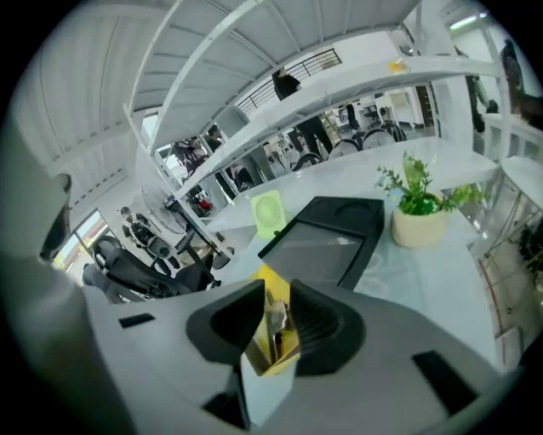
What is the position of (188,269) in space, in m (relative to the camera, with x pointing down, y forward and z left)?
(0.507, 1.083, 0.811)

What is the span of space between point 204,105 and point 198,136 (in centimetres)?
52.5

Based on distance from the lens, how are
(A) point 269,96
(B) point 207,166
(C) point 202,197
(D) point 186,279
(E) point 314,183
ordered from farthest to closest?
(A) point 269,96
(C) point 202,197
(D) point 186,279
(E) point 314,183
(B) point 207,166

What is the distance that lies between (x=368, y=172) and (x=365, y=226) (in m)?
0.465

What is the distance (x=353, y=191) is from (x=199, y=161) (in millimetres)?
1870

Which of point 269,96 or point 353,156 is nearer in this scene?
point 353,156

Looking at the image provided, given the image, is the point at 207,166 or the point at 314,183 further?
the point at 314,183

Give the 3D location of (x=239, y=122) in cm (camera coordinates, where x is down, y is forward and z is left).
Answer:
(-127.2, 145.3, 43.4)

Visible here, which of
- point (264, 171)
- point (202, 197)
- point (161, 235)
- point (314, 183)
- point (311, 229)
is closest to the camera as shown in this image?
point (311, 229)

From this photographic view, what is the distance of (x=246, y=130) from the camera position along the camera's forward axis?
16.51 inches

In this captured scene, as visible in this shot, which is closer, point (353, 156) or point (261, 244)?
point (261, 244)

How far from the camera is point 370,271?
20.5cm

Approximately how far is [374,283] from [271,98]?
24.592ft

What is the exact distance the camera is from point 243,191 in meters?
1.573

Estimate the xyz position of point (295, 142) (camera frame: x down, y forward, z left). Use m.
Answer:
(-2.744, 4.230, -0.875)

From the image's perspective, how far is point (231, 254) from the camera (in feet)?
4.056

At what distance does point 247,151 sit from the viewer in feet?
3.536

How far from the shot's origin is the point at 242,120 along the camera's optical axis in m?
1.472

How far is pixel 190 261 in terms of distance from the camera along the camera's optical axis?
92.80 inches

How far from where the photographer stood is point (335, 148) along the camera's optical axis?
3.260ft

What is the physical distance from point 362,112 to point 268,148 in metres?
3.553

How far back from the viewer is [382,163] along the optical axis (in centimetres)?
49.8

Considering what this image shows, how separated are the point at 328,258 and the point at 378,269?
110 mm
